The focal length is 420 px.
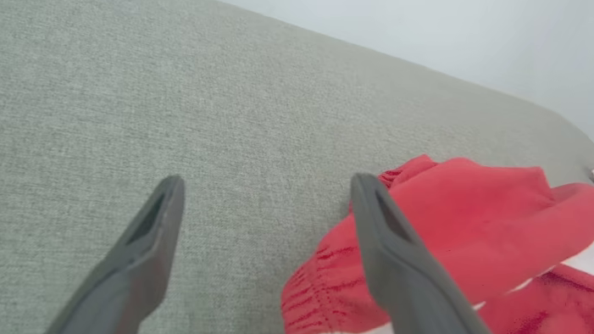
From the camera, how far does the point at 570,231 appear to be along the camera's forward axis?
0.714ft

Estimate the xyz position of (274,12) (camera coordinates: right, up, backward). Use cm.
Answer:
(-3.2, 22.2, -59.2)

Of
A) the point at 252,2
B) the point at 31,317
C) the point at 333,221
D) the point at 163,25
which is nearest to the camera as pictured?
the point at 31,317

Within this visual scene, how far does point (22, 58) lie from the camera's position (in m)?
0.21

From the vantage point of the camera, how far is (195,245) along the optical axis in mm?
185

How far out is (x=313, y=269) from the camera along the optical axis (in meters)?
0.15

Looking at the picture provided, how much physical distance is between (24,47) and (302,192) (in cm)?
17.6

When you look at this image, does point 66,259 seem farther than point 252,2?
No

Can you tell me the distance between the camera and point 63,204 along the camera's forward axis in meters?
0.17

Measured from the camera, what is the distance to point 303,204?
23.2cm

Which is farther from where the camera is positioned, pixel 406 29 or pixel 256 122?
pixel 406 29

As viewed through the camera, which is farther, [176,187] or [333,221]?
[333,221]

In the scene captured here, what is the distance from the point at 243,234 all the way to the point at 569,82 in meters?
0.85

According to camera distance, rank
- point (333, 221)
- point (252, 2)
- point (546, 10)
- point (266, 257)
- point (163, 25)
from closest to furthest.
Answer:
point (266, 257)
point (333, 221)
point (163, 25)
point (252, 2)
point (546, 10)

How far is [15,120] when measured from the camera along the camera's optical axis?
0.18 m

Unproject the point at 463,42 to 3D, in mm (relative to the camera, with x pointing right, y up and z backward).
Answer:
(276, 207, -707)

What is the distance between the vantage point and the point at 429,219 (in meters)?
0.21

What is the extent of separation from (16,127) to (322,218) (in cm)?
16.1

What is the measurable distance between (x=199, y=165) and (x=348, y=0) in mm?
478

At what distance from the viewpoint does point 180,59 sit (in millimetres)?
274

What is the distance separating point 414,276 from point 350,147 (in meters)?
0.22

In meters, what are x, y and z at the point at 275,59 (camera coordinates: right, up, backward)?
(-0.018, 0.088, -0.339)

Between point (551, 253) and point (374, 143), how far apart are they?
0.458 ft
